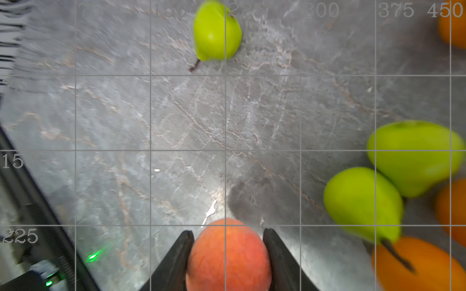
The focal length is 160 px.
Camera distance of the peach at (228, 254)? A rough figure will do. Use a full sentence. The camera is separated from the peach at (228, 254) by 7cm.
